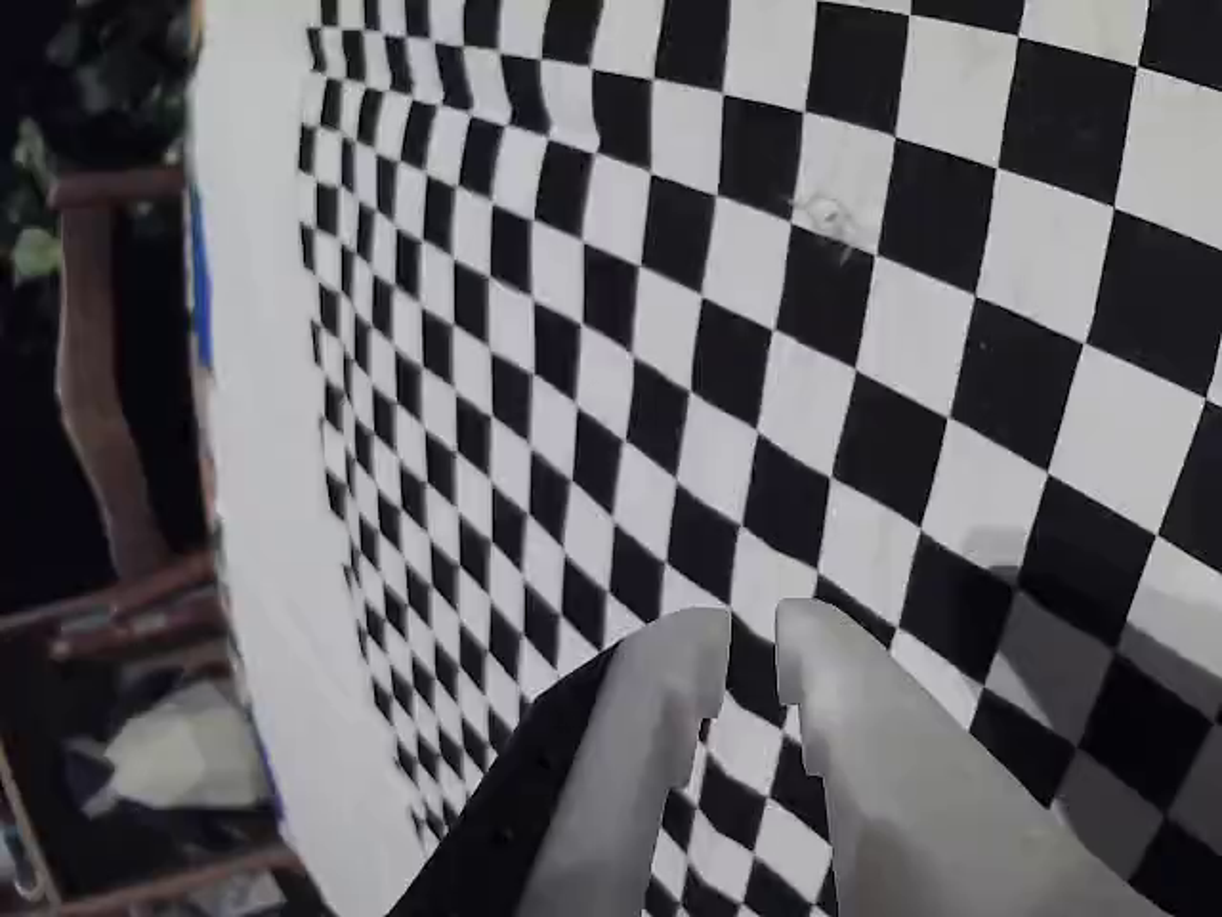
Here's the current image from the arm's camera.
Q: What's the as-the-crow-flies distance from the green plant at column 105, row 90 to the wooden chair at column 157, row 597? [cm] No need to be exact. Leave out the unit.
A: 49
